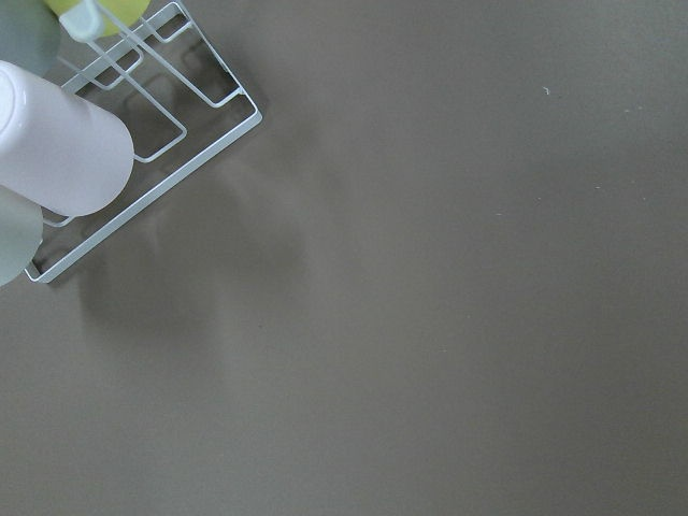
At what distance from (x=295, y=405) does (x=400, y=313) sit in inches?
4.13

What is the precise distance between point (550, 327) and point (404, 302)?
106 mm

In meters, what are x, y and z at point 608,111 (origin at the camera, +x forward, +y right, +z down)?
(0.380, 0.201, -0.114)

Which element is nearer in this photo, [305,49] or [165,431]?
[165,431]

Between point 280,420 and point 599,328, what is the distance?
241mm

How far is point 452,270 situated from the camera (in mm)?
375

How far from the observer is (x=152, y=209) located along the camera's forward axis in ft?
1.359

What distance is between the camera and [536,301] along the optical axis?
14.35 inches

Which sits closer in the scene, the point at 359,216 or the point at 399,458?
the point at 399,458

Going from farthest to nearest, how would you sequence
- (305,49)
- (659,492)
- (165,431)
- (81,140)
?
(305,49) > (165,431) > (659,492) > (81,140)

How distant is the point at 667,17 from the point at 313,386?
0.395m

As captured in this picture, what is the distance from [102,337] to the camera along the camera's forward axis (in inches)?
15.82

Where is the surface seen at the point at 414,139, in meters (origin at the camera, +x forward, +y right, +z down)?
(0.396, 0.055, -0.096)

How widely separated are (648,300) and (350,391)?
0.732ft

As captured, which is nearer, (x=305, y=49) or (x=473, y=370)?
(x=473, y=370)

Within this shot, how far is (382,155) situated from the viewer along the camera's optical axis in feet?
1.302

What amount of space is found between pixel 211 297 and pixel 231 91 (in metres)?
0.173

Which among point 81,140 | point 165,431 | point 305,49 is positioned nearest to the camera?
point 81,140

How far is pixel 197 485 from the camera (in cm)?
37.4

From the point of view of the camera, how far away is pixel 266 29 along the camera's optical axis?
0.428 meters

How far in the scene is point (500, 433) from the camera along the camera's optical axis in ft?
1.158

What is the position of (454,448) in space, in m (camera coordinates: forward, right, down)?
(0.355, 0.078, 0.134)

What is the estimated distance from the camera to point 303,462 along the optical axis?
1.203ft
